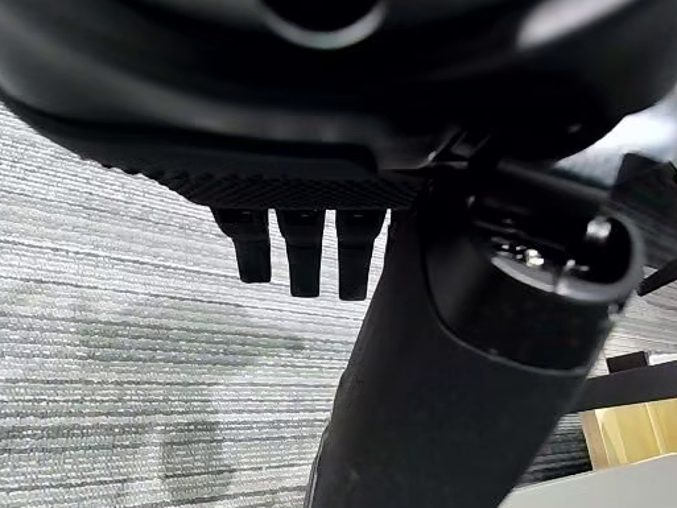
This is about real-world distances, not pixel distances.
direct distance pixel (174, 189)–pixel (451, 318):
5cm
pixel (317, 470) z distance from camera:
10cm
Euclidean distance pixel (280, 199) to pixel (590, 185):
7cm
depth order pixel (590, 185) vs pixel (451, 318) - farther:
Pixel (590, 185)
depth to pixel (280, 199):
8cm
